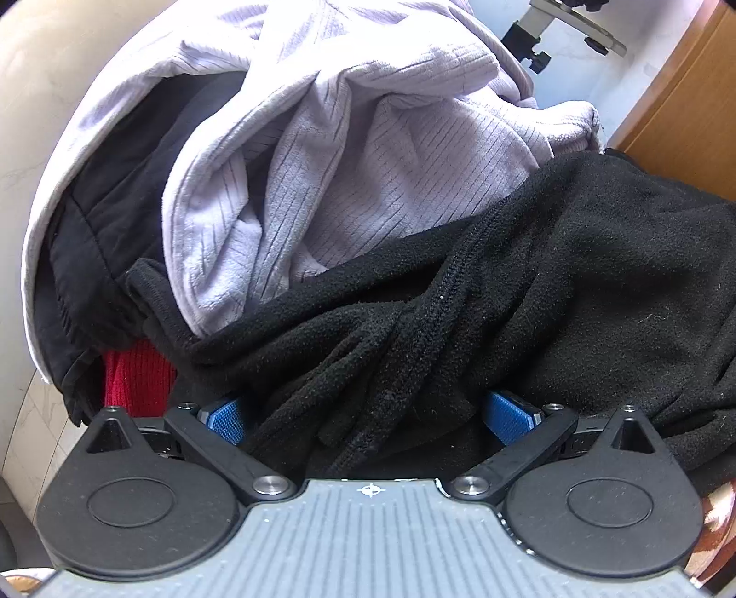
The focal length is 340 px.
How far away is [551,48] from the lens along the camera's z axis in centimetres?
52.4

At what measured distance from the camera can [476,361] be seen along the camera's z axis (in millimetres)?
119

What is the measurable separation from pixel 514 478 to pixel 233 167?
0.13 meters

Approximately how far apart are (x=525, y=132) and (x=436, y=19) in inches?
2.97

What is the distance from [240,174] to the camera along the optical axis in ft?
0.39

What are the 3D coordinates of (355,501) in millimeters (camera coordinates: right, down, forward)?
(-2, 36, 56)

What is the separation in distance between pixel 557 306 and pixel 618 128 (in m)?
0.42

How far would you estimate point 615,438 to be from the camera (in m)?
0.07

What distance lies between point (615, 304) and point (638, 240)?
0.03m

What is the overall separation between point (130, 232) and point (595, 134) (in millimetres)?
297

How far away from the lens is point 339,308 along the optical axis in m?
0.12

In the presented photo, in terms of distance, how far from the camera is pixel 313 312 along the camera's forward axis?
117 mm

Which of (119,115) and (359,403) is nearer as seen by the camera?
(359,403)

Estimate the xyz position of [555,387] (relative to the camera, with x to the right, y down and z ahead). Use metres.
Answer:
(0.069, 0.031, 0.112)

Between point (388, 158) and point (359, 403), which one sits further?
point (388, 158)

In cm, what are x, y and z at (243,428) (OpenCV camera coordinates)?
(-4.5, 4.5, 11.3)

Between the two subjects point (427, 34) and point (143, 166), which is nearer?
point (427, 34)

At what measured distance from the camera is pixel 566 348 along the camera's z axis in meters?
0.12

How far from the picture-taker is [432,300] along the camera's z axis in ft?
0.39

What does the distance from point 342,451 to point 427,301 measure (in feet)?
0.20

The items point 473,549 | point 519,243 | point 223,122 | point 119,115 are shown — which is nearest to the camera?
point 473,549

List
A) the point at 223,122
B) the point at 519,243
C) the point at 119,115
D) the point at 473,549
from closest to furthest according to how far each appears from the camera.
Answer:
the point at 473,549 < the point at 223,122 < the point at 519,243 < the point at 119,115

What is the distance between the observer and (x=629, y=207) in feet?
0.40
